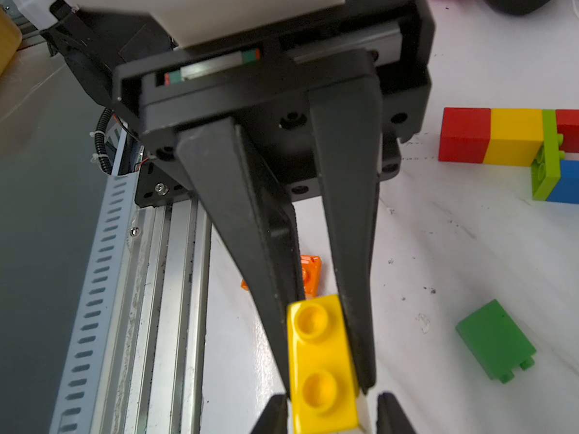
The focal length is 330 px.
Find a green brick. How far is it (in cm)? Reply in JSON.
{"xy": [498, 343], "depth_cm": 21.4}
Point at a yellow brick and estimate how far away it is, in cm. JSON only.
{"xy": [517, 133], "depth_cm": 25.9}
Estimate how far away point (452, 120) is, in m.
0.277
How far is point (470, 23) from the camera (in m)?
0.372
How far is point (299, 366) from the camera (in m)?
0.082
